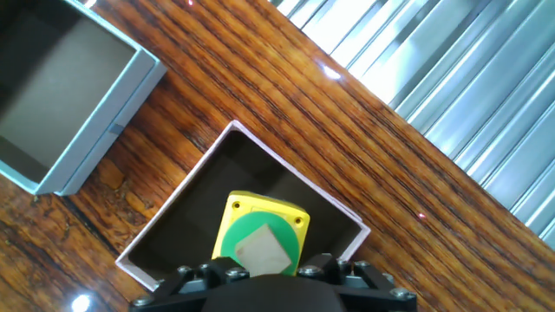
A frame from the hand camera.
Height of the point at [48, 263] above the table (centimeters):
0
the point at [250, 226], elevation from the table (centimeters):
9
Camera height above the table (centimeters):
39
